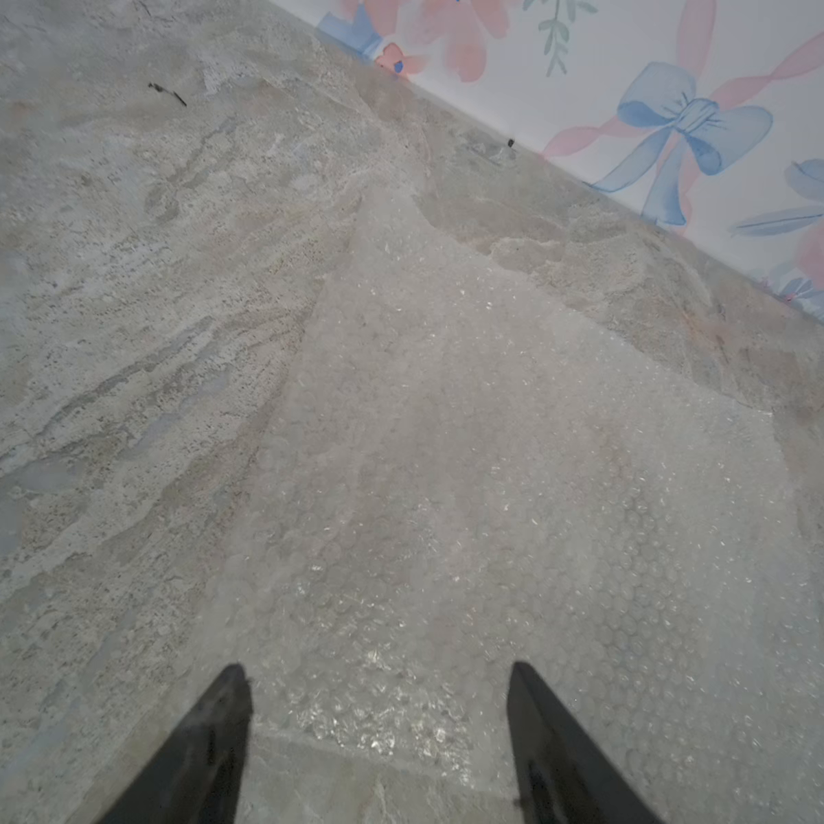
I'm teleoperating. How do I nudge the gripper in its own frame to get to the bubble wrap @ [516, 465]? 8.6 cm right; 6.8 cm down; 18.5 cm forward
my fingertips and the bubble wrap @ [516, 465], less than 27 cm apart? yes
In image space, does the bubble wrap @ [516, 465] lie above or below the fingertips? above
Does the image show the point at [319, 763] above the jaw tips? no
